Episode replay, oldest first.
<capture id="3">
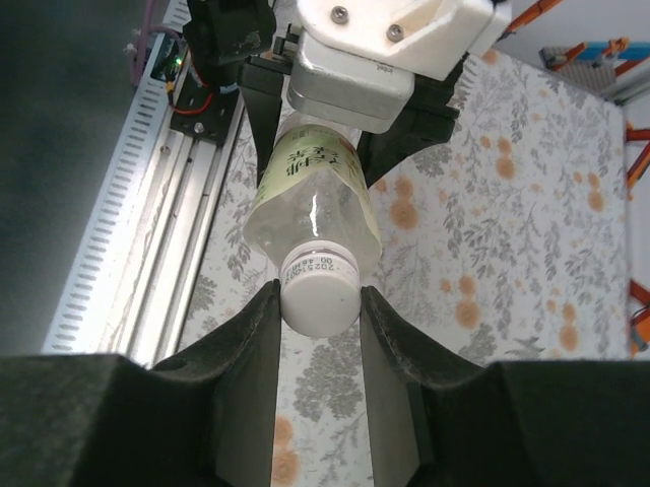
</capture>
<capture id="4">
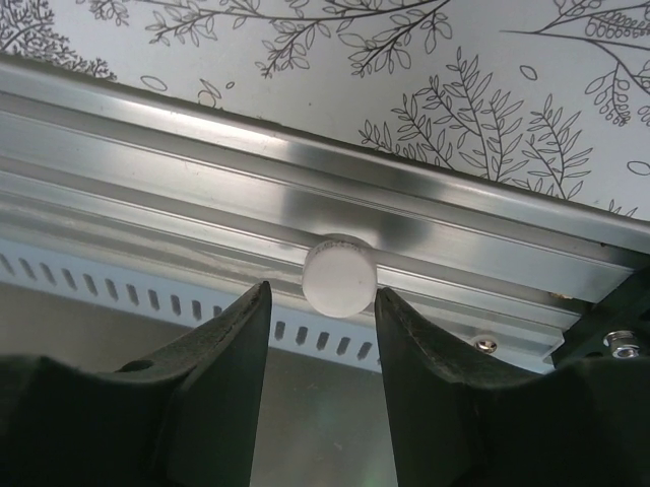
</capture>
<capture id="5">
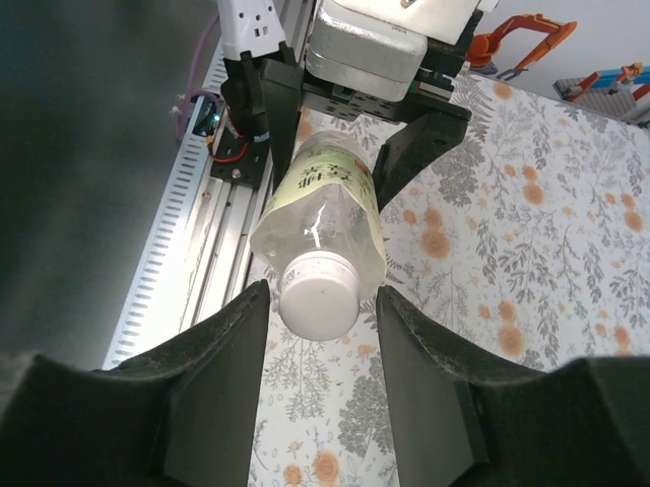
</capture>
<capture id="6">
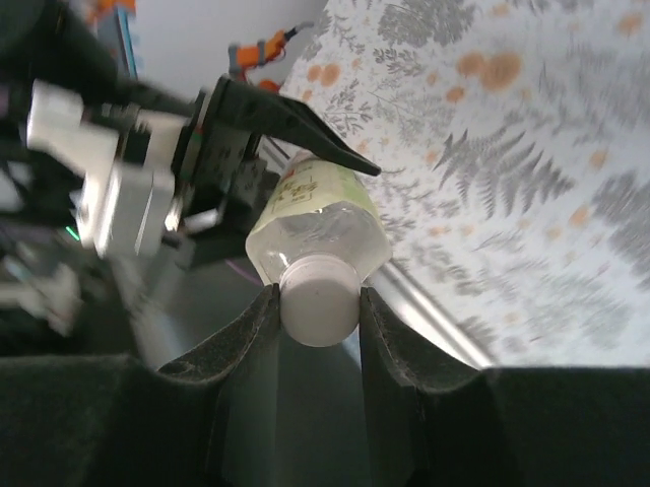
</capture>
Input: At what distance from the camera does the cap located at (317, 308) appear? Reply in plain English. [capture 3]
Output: Looks like 0.147 m.
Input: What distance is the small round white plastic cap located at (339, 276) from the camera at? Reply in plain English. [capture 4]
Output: I'd say 0.153 m.
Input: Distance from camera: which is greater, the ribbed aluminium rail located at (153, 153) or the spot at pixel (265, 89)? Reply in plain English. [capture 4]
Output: The ribbed aluminium rail located at (153, 153), I'd say.
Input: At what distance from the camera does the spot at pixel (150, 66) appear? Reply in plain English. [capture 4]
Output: That's 0.118 m.
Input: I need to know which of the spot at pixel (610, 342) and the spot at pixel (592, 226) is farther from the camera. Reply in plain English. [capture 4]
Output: That would be the spot at pixel (610, 342).
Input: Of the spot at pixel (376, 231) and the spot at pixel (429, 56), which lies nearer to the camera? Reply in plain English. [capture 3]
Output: The spot at pixel (429, 56), it seems.
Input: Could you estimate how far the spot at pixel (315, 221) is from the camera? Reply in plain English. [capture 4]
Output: Around 0.152 m.
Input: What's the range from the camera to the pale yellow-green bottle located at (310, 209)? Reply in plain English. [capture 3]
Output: It's roughly 0.170 m from the lens.
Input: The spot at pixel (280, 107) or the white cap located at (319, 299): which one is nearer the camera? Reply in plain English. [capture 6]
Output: The nearer one is the white cap located at (319, 299).
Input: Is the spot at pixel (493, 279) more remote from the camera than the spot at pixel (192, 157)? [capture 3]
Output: yep
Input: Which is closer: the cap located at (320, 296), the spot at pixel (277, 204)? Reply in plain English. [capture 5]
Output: It's the cap located at (320, 296).
